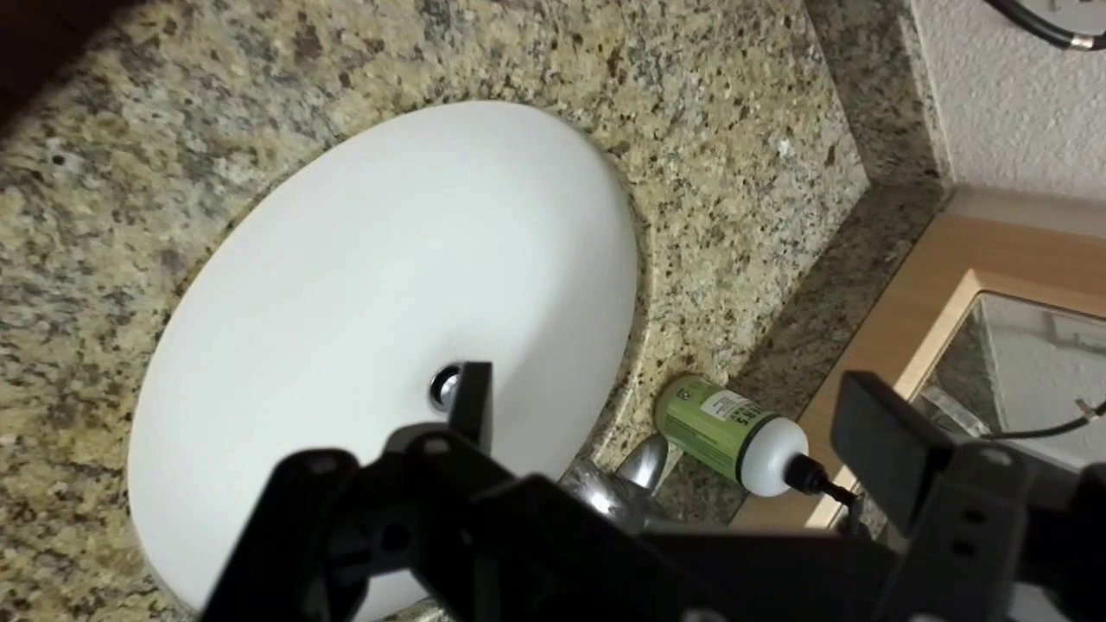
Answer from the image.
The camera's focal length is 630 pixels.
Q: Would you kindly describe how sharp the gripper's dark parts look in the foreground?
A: The gripper's dark parts in the foreground look somewhat blurry.
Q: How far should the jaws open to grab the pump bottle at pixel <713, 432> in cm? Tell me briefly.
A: About 6.8 centimeters, judging by the image.
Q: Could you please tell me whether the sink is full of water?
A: No, the sink looks empty.
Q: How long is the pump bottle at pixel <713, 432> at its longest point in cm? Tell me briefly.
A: around 18.1 centimeters
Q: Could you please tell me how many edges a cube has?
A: A cube has twelve edges.
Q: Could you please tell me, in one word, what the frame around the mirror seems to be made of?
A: Wood
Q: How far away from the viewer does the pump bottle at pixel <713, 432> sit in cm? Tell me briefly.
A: That's 54.1 centimeters.
